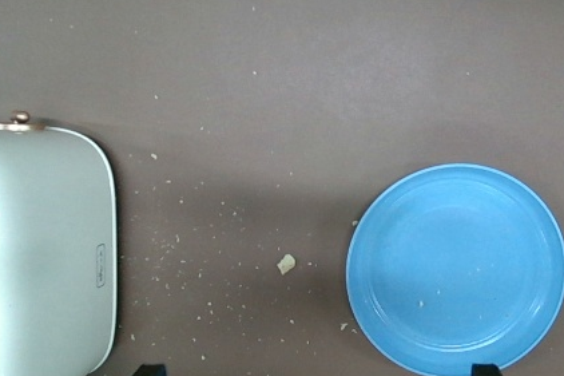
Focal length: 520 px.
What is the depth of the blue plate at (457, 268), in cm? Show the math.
True span ≈ 19.9 cm
Edge pixels: (350, 302), (561, 239)
Apparent span = √((561 − 350)² + (302 − 239)²) = 220 px
Depth = focal length × true span ÷ apparent span = 520 × 19.9 ÷ 220 = 47.0 cm
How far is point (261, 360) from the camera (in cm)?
49.7
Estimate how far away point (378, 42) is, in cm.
46.7
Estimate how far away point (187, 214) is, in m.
0.483
